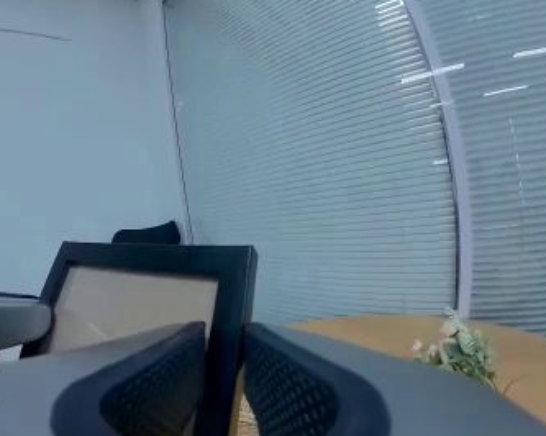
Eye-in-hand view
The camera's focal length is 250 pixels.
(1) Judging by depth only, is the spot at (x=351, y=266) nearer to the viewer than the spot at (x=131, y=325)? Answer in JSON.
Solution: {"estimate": false}
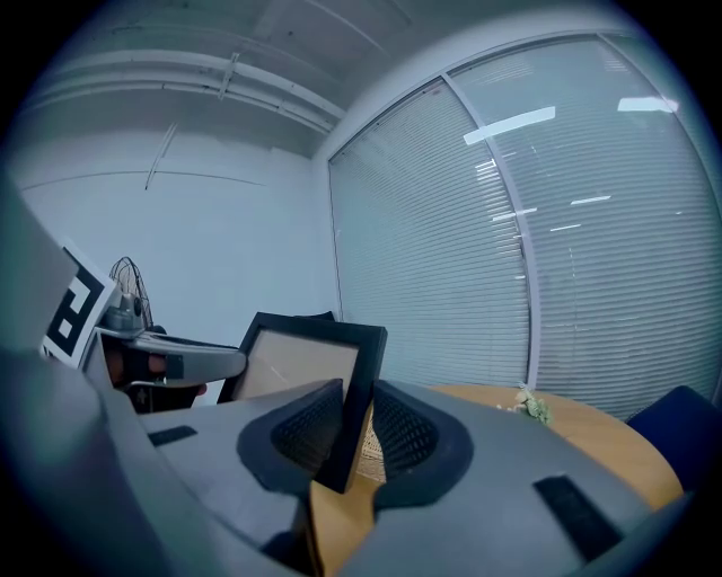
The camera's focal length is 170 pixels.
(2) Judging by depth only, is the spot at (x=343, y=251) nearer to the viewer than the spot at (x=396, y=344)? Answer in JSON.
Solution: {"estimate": false}
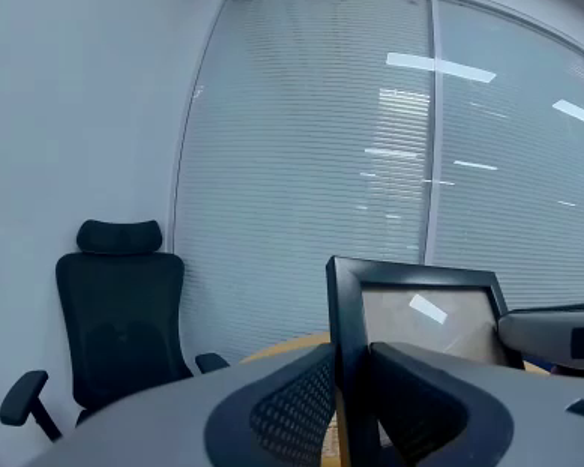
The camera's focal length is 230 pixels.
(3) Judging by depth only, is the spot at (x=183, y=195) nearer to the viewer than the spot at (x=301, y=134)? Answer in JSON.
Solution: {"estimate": false}
